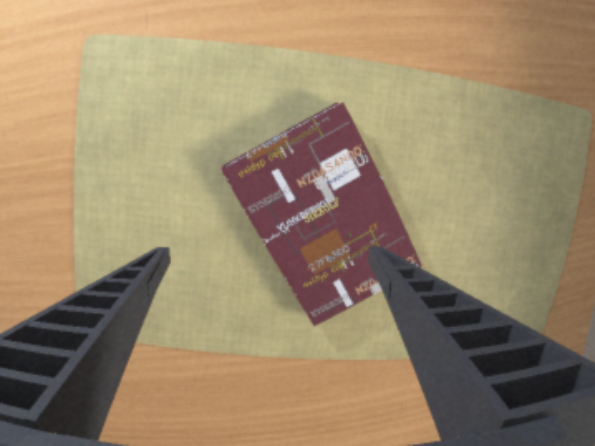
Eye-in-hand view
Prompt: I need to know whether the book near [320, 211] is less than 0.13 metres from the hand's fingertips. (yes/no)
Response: no

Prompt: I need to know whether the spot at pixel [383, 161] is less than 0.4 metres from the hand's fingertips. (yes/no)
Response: yes

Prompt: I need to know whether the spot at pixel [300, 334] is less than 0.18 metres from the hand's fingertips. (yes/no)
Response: no

